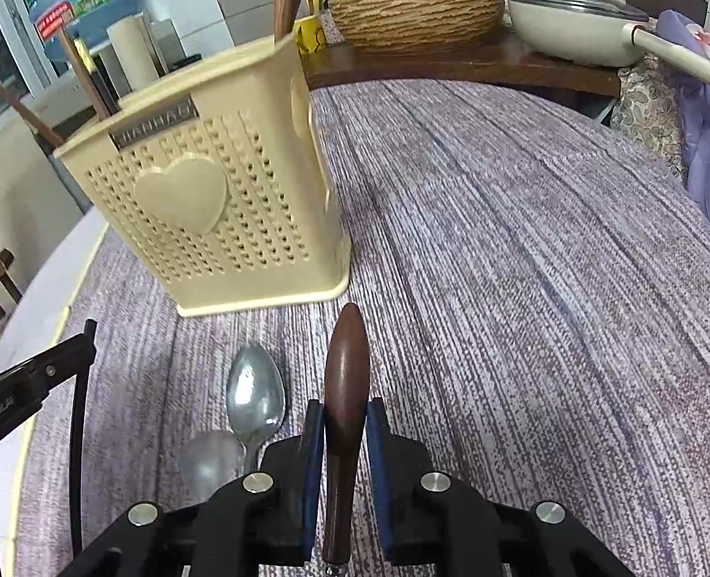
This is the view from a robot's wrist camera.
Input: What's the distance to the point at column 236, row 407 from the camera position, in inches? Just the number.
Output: 7.3
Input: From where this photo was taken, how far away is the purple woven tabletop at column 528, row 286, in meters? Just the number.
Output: 0.218
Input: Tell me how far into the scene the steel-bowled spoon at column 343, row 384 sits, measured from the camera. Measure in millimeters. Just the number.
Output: 121
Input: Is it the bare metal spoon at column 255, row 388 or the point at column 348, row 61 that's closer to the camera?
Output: bare metal spoon at column 255, row 388
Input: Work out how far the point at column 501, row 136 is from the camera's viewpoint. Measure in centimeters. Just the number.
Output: 35.0
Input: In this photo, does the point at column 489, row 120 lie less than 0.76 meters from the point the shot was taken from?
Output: Yes.
